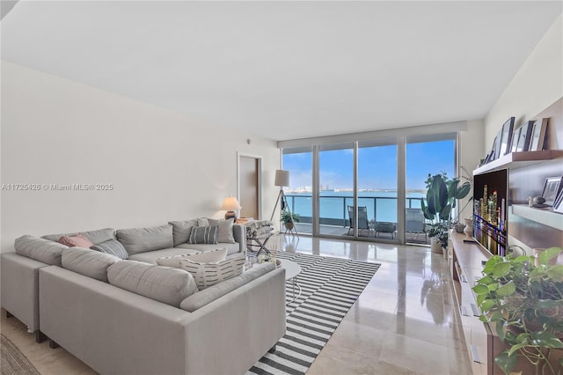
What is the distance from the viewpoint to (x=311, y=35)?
2.22 metres

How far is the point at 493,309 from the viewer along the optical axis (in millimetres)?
1114

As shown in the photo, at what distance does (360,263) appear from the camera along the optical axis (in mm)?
4340

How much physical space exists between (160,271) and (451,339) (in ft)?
7.59

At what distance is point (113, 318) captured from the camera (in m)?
1.51

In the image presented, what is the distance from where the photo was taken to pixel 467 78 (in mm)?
3098

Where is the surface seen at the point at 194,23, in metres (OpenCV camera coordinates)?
(-0.66, -1.25, 2.06)

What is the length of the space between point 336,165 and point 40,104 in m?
5.43

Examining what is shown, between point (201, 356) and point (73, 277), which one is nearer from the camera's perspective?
point (201, 356)

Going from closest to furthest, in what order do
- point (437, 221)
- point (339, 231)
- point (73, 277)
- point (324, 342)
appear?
point (73, 277)
point (324, 342)
point (437, 221)
point (339, 231)

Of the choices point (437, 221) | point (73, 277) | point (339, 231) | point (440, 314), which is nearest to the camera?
point (73, 277)

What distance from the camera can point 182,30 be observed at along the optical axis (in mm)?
2145

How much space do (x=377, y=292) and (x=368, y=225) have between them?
126 inches

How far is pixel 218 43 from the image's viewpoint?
7.68 ft

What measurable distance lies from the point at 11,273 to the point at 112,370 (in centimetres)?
165

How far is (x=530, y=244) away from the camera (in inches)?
74.5

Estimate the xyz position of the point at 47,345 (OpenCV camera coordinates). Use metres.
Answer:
(-1.81, 1.22, 2.09)

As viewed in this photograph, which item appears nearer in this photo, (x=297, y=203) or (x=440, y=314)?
(x=440, y=314)

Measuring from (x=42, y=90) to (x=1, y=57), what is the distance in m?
0.40

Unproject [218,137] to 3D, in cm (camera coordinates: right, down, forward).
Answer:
(-124, -98, 530)

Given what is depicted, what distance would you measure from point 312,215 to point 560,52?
5390 mm

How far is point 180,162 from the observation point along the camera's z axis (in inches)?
178

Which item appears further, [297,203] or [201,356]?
[297,203]
